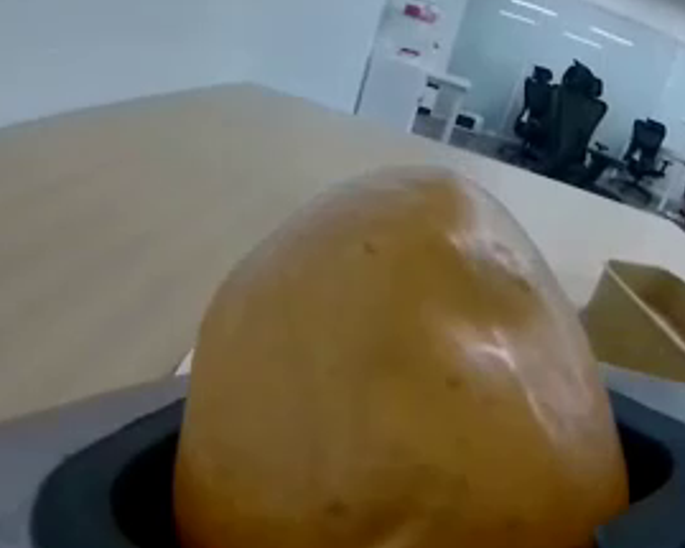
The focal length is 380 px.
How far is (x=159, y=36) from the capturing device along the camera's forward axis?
1.462 feet

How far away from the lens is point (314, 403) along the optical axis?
0.069 m

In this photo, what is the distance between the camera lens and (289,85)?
36.59 inches

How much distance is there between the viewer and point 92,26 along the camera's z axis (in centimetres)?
34.1

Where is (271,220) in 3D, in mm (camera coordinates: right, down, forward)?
(-60, -43, 319)

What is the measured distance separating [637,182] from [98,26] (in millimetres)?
5311

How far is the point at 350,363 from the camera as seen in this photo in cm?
6.6

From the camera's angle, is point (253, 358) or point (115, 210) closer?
point (253, 358)

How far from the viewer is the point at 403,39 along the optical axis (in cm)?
150.9

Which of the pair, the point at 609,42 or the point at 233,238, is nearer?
the point at 233,238

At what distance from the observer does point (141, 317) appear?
0.204 m

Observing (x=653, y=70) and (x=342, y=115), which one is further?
(x=653, y=70)

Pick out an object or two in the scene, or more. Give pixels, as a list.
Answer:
- roll (395,460)

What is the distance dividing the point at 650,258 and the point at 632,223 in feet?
0.543

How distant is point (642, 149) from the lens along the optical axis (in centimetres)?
353.7

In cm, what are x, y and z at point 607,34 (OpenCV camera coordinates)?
(294.1, -252.9, 310.0)

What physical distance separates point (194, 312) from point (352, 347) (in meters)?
0.175

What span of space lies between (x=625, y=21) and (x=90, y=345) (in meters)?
5.052
